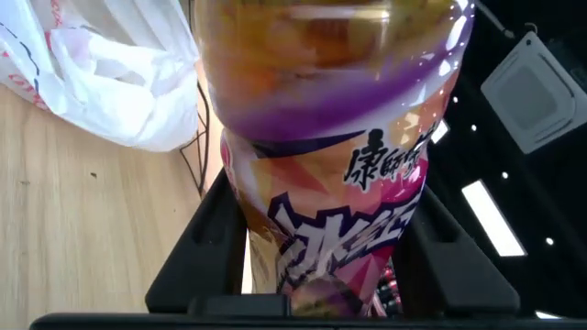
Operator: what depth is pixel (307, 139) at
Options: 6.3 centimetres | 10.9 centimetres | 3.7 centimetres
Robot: 6.3 centimetres
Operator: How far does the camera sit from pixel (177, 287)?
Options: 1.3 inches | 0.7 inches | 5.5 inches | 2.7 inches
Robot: 2.7 inches
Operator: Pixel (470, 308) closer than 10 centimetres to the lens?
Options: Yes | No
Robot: Yes
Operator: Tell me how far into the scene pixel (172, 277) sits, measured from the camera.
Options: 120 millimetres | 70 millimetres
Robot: 70 millimetres
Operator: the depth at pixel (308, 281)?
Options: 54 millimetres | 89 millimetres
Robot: 89 millimetres
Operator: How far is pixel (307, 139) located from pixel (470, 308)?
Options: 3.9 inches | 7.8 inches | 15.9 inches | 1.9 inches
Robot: 1.9 inches
